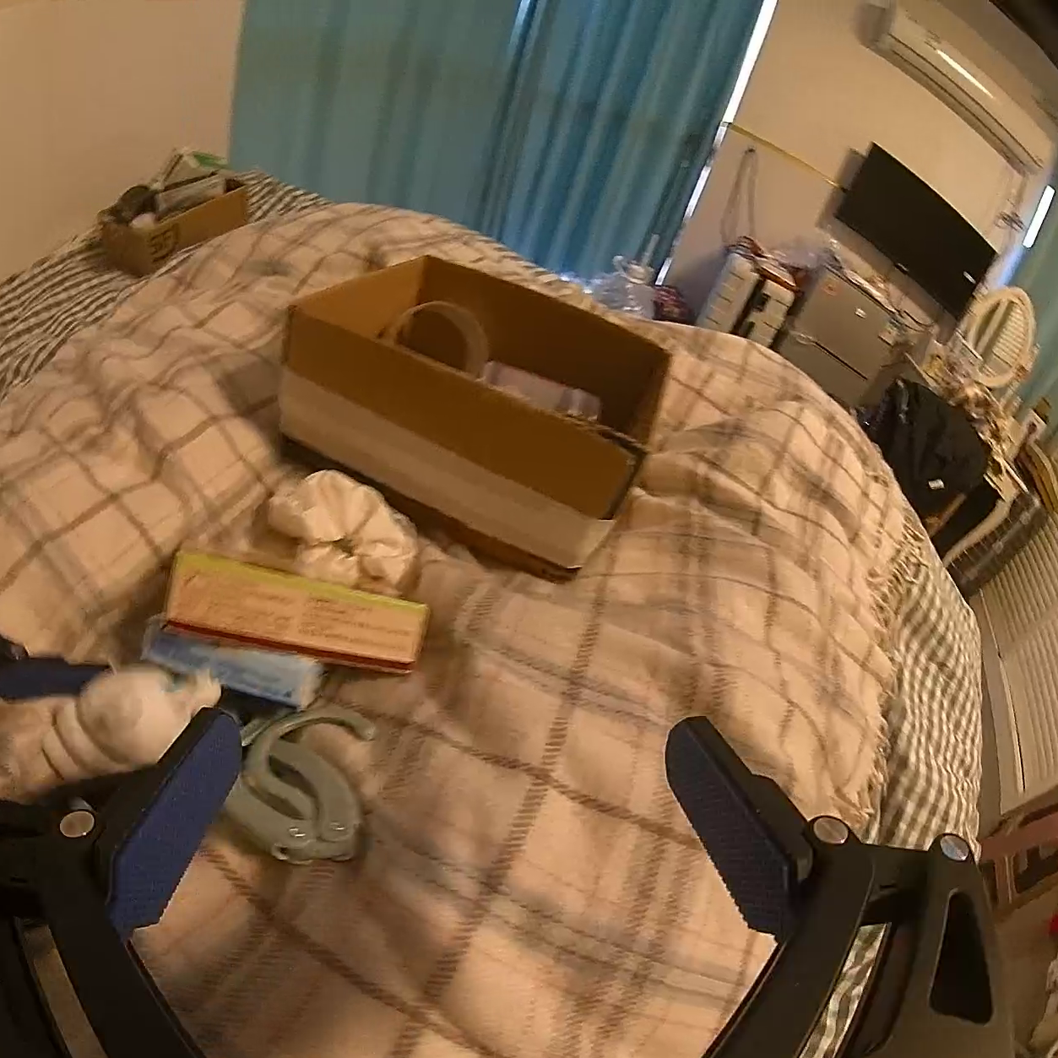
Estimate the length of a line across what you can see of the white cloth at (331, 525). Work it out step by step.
Real size ≈ 8.9 cm
Edge pixels: (266, 511), (416, 545)
Size in pixels = √((416 − 266)² + (545 − 511)²) = 154 px
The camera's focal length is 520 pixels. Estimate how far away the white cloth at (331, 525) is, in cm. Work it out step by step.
Depth = focal length × real size / size in pixels = 520 × 8.9 / 154 = 30.1 cm
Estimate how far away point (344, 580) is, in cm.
27.9
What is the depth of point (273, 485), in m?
0.30
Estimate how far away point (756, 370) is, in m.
0.43
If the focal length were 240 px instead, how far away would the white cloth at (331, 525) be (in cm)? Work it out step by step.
Depth = focal length × real size / size in pixels = 240 × 8.9 / 154 = 13.9 cm
